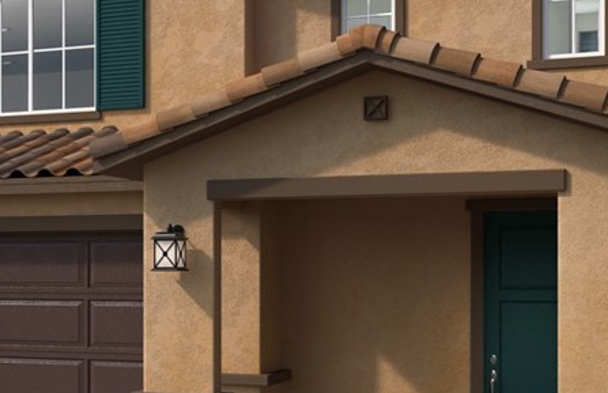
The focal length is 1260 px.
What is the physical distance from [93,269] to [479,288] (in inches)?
159

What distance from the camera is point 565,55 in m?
13.1

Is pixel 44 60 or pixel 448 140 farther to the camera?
pixel 44 60

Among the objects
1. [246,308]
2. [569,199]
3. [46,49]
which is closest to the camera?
[569,199]

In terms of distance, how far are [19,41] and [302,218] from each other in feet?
14.6

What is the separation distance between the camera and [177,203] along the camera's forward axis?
435 inches

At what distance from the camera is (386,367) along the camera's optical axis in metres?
12.9

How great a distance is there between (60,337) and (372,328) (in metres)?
3.36

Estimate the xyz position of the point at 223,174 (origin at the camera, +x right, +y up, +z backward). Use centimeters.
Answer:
(-69, 19, -1090)

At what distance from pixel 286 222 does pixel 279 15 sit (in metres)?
2.45

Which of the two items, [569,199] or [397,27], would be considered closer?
[569,199]

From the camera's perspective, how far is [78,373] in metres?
13.4

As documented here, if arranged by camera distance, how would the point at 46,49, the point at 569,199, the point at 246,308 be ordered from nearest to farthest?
the point at 569,199, the point at 246,308, the point at 46,49

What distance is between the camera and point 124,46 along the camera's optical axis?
47.7ft

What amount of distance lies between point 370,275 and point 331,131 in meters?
2.85

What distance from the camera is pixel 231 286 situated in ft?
41.2

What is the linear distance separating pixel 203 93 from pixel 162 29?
3.26 ft

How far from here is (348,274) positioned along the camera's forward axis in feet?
43.0

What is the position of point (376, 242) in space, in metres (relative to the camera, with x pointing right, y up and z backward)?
(0.73, -0.47, -13.02)

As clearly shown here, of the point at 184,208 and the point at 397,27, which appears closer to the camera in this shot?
the point at 184,208

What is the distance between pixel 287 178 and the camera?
10664 mm

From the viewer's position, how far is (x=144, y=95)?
570 inches

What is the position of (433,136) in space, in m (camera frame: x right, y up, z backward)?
(1.04, 0.49, -10.26)
